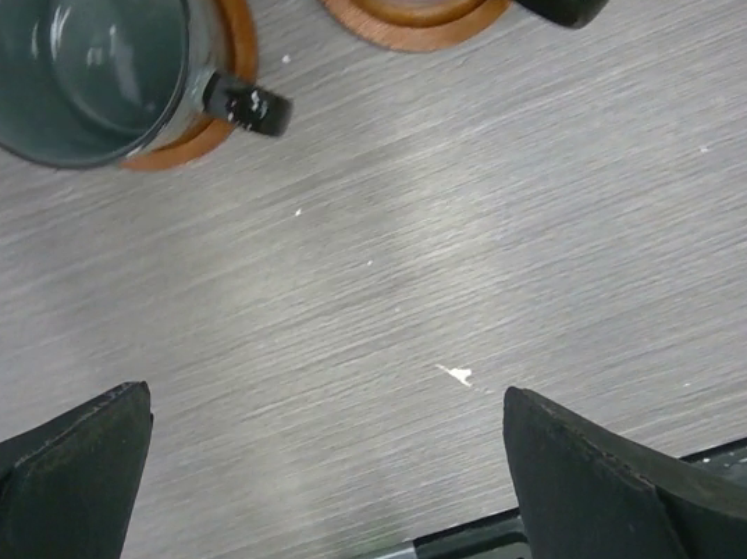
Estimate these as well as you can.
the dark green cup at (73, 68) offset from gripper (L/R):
11.6 cm left.
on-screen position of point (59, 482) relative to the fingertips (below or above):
Below.
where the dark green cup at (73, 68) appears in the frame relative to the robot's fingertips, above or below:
Above.
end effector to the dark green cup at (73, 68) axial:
18.0 cm.
